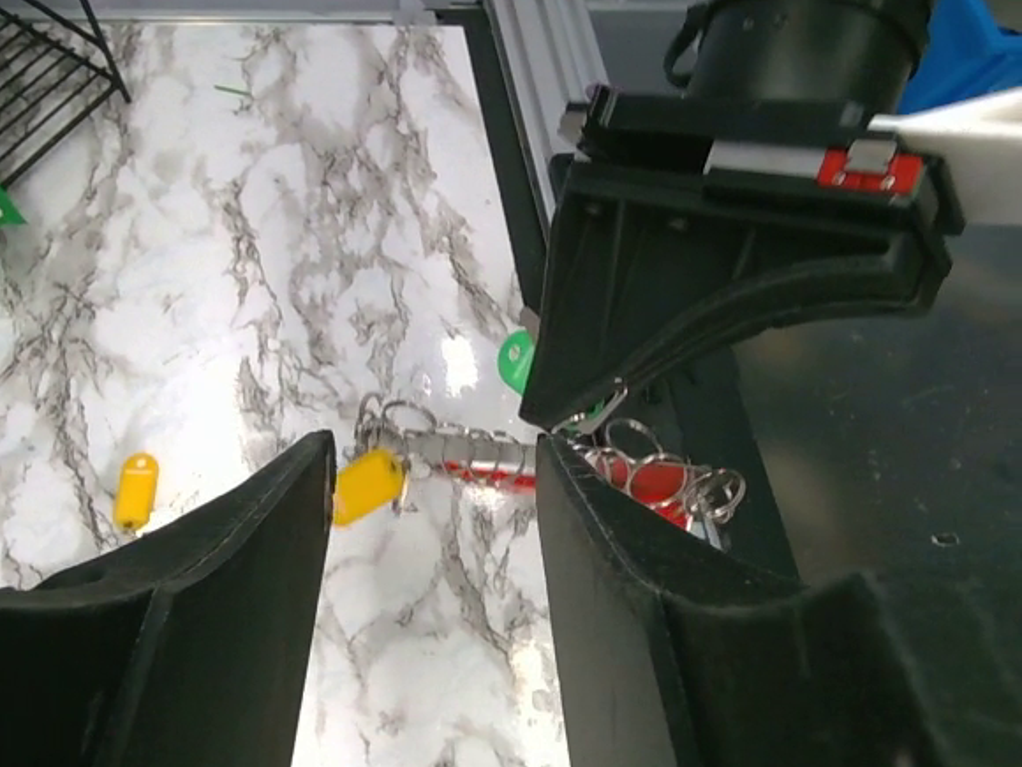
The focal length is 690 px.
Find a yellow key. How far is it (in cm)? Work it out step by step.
Position in the image: (134, 496)
Opposite edges: (129, 530), (142, 454)
Size in the image = √((142 − 129)² + (530 − 454)²) = 77 px
Real size ≈ 4.8 cm
Depth = focal length × real size / size in the image = 690 × 4.8 / 77 = 43.0 cm
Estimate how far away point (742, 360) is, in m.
0.55
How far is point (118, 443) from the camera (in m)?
0.44
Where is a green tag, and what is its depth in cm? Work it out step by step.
Position in the image: (515, 358)
Opposite edges: (508, 385), (522, 330)
Size in the image = √((522 − 508)² + (385 − 330)²) = 57 px
Real size ≈ 2.0 cm
Depth = focal length × real size / size in the image = 690 × 2.0 / 57 = 24.2 cm
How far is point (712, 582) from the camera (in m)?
0.07
